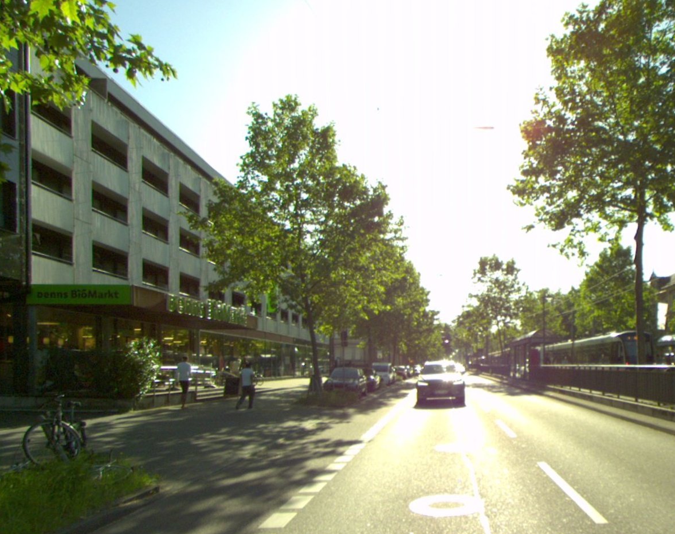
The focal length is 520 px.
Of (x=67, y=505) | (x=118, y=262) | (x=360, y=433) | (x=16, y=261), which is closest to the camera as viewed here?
(x=67, y=505)

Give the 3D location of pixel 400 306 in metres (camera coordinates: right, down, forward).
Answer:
(4.77, 2.74, 37.70)

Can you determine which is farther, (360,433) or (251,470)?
(360,433)

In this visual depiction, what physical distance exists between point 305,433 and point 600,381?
9.27 m

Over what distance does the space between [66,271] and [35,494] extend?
21318mm

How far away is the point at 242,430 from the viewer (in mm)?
13642

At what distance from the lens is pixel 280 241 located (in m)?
19.5

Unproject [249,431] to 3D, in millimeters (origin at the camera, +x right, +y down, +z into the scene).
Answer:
(-2078, 4127, 13388)

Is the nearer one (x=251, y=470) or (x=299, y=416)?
(x=251, y=470)

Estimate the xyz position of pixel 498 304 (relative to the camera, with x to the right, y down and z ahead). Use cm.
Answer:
(1539, 331, 4759)

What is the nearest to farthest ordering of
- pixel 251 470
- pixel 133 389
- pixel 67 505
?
pixel 67 505 < pixel 251 470 < pixel 133 389

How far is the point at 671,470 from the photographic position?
20.8 ft

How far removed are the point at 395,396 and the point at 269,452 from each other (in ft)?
53.8

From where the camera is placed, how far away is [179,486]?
7.74m

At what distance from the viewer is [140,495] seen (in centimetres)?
664

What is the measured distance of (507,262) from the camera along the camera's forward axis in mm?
47984

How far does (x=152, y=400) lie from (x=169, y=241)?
16537mm

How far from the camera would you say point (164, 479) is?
824 centimetres

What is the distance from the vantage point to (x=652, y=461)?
7.06 metres

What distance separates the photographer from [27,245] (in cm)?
1997

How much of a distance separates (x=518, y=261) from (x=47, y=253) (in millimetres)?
36035

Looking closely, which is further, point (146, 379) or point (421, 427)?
point (146, 379)

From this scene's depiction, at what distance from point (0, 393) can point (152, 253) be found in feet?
45.3
